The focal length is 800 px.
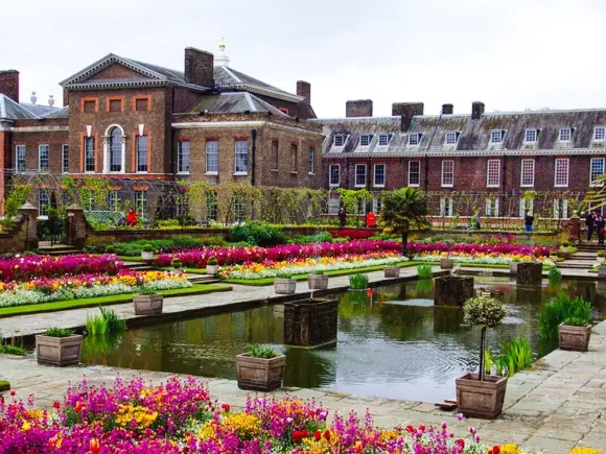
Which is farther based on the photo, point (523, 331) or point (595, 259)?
point (595, 259)

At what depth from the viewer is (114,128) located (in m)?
47.0

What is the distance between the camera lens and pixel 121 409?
732cm

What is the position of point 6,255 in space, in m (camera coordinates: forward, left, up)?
(25.29, 9.35, -0.89)

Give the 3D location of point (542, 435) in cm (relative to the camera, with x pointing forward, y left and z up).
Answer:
(795, -238, -208)

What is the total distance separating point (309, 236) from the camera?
40528 millimetres

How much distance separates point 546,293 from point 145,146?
93.4 ft

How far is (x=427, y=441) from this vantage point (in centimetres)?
715

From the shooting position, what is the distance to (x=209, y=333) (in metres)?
15.2

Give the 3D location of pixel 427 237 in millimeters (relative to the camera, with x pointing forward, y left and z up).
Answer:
(43746, -6812, -570)

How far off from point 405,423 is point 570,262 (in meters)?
28.3

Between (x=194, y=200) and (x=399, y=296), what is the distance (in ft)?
74.4

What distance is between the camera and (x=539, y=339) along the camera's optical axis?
14.9 meters

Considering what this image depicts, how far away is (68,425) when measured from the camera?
7402 mm

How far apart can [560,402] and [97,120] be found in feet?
136

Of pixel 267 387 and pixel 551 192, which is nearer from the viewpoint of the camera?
pixel 267 387

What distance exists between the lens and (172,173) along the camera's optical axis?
45.9 meters

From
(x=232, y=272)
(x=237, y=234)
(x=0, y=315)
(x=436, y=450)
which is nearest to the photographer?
(x=436, y=450)

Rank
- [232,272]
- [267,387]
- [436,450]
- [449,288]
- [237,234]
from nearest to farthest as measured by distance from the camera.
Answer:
[436,450]
[267,387]
[449,288]
[232,272]
[237,234]

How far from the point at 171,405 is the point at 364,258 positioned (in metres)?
24.2

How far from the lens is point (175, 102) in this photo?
4571 centimetres

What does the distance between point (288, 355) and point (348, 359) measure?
3.33 ft
